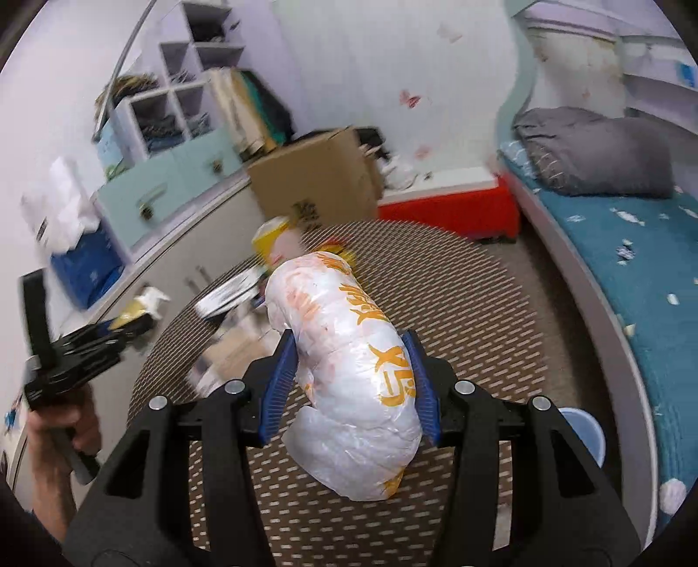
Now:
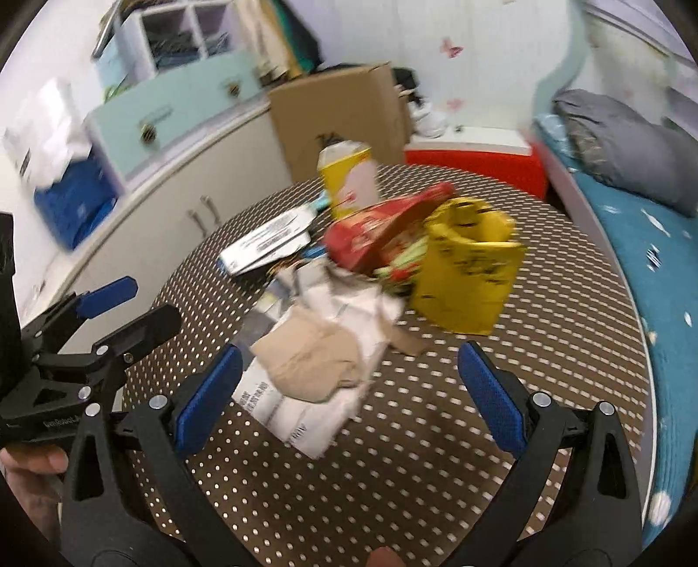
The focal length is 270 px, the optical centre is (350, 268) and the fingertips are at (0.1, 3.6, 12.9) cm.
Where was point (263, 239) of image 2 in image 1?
[224, 293]
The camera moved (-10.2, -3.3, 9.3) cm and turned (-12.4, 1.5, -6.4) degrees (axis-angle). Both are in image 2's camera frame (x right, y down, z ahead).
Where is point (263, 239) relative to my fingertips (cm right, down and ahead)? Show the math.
In image 1: (224, 293)
Lens distortion: too large to triangulate
Estimated depth ~ 25.5 cm
Right of the camera ~ -8.6 cm
Down from the camera ~ -2.9 cm
From the fingertips = (right, down, depth) - fingertips = (-8.6, -2.9, 25.5) - (0.1, 3.6, 12.9) = (-8.7, -6.5, 12.6) cm
Would the fingertips close on that exact spot? no
